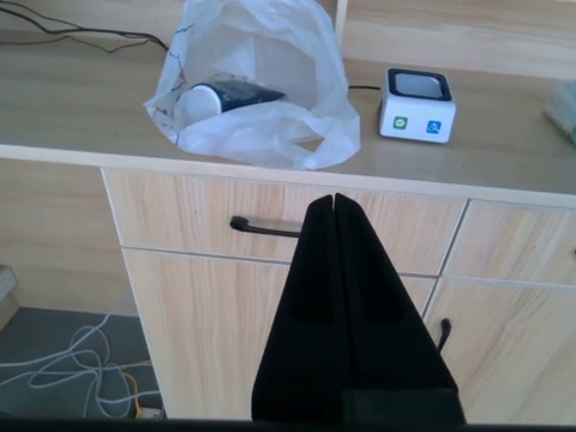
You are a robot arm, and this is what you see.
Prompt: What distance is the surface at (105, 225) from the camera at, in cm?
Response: approx. 119.9 centimetres

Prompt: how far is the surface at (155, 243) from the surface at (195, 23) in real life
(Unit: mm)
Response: approx. 303 millimetres

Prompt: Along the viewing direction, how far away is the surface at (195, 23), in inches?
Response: approx. 21.7 inches

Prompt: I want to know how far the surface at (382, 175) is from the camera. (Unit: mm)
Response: approx. 465 millimetres

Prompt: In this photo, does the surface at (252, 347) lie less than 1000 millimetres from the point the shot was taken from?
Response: yes

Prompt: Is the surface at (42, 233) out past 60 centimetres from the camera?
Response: yes

